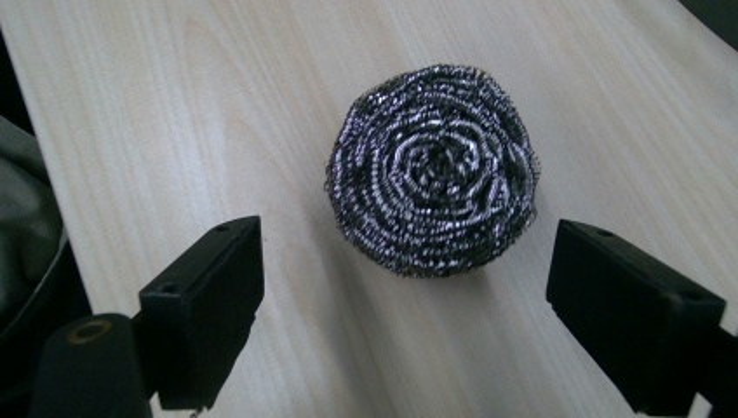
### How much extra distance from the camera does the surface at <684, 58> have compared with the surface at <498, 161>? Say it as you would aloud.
Four centimetres.

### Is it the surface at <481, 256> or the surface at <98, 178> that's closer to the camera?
The surface at <481, 256>.

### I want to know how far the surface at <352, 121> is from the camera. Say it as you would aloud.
Ten centimetres.

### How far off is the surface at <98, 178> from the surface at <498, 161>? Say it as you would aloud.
Fourteen centimetres.

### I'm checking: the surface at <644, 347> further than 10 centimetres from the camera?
Nope.

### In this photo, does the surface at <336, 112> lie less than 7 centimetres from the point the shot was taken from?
Nope.

